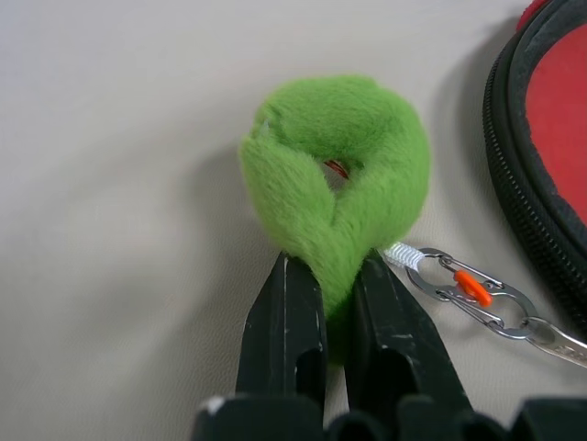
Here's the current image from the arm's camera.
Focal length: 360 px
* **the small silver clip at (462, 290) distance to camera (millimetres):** 98
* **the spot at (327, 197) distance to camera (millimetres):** 79
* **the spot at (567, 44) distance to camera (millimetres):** 139
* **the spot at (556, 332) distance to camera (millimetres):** 91
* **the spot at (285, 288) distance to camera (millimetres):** 70
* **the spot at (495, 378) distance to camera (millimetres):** 91
